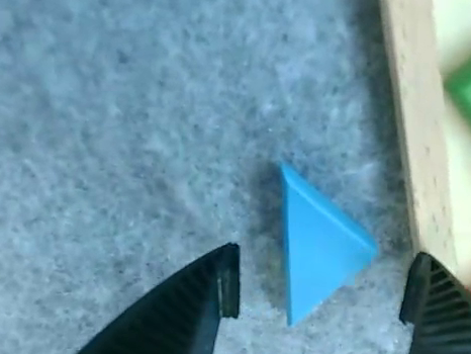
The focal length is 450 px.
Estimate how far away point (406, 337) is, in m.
0.14
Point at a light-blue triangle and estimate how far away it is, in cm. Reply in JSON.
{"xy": [328, 248], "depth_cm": 11.3}
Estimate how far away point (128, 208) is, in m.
0.12
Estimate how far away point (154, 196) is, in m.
0.12
